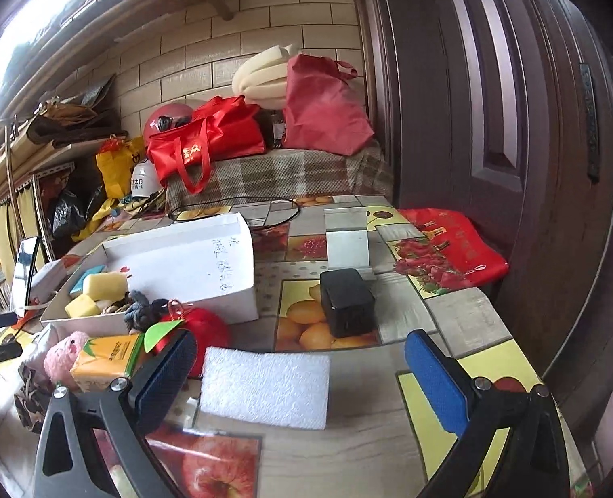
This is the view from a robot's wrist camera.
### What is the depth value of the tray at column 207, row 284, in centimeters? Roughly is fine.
Around 31 cm

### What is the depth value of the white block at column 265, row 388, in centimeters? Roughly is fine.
Around 14 cm

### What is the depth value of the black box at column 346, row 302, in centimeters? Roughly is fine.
Around 21 cm

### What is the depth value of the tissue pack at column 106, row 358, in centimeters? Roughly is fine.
Around 13 cm

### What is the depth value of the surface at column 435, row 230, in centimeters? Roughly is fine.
Around 61 cm

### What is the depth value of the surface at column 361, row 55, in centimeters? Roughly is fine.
Around 82 cm

